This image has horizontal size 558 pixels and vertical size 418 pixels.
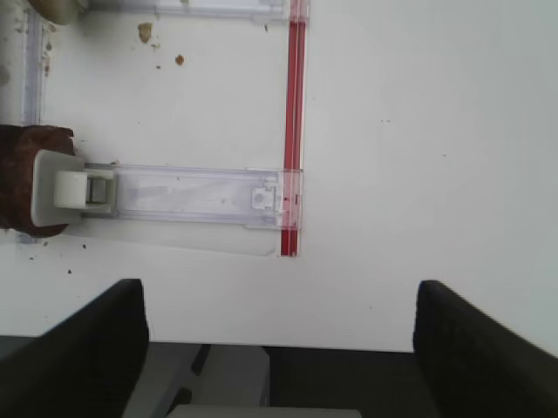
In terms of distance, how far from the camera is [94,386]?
0.295 feet

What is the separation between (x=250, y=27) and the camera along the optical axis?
0.27 metres

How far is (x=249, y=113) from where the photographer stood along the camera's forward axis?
0.883ft

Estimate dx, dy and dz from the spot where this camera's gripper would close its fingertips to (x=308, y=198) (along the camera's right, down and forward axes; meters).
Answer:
(0.017, -0.032, 0.151)

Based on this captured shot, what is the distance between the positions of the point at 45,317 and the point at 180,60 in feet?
0.59

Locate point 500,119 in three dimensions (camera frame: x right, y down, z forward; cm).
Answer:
(13.9, -4.8, 27.2)

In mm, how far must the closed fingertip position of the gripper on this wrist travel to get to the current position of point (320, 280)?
155

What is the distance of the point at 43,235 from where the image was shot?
224mm

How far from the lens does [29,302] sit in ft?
0.88

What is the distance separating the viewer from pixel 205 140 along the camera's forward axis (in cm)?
26.9

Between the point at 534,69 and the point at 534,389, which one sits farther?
the point at 534,69

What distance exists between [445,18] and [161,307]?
25.5cm

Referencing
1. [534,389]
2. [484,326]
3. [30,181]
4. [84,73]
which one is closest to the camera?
[534,389]

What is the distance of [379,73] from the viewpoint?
270mm

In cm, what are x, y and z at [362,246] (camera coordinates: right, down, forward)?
(5.1, 3.2, 27.1)

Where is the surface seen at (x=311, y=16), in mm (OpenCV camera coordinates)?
(19, -113, 269)

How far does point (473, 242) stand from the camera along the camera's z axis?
0.27 m

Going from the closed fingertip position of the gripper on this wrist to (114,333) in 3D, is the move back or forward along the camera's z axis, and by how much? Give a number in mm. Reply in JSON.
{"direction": "back", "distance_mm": 21}

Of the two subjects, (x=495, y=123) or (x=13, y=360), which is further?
(x=495, y=123)

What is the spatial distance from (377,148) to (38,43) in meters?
0.22

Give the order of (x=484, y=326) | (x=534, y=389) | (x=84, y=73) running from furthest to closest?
1. (x=84, y=73)
2. (x=484, y=326)
3. (x=534, y=389)

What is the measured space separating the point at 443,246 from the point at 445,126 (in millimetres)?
76

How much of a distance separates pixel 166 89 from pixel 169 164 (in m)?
0.05

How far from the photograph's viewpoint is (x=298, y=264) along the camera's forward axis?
10.64 inches

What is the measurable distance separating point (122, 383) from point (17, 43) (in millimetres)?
249

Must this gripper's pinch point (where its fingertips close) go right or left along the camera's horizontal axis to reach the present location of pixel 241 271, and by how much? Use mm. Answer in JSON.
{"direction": "left", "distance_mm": 25}

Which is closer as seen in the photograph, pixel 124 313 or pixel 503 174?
pixel 124 313
